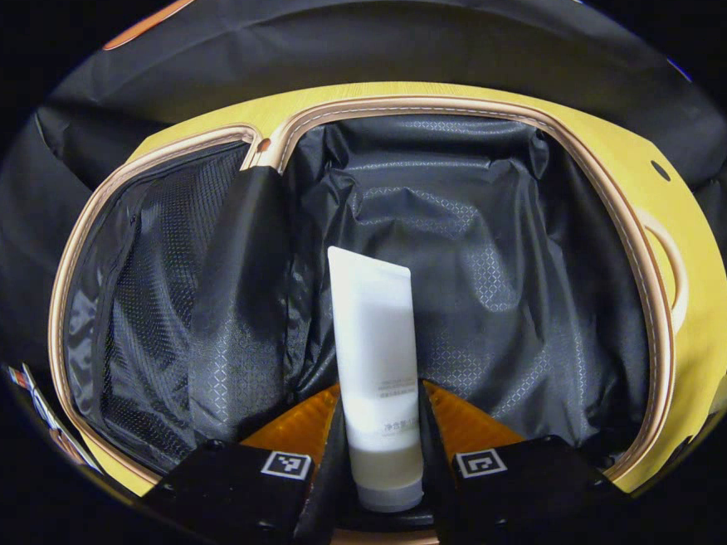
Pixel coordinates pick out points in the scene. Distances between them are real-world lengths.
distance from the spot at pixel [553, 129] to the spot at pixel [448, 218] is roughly 5.1 inches
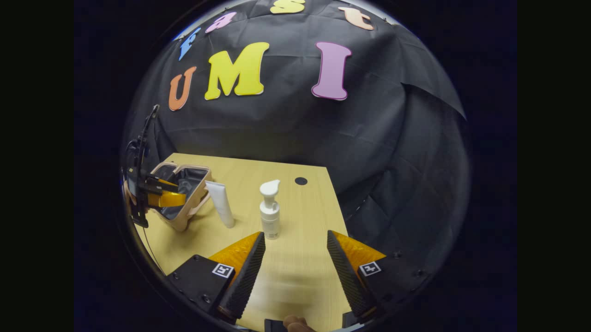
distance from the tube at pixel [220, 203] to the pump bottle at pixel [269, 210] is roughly 5.1 inches
